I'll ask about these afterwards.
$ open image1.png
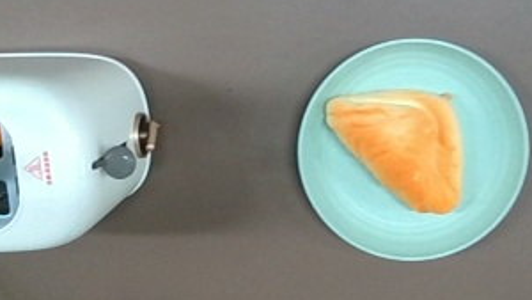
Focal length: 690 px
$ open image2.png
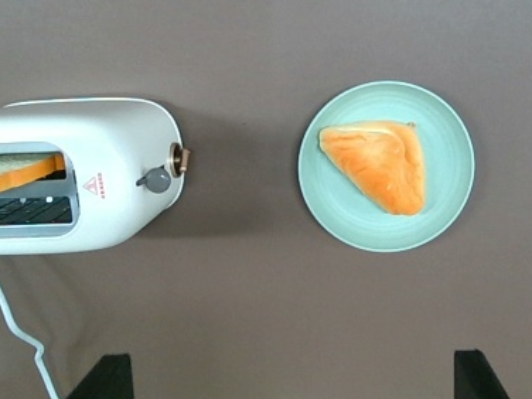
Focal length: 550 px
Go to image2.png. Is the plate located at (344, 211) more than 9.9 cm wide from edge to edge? yes
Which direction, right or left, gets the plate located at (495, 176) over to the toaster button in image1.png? left
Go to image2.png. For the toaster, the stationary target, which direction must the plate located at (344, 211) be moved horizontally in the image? left
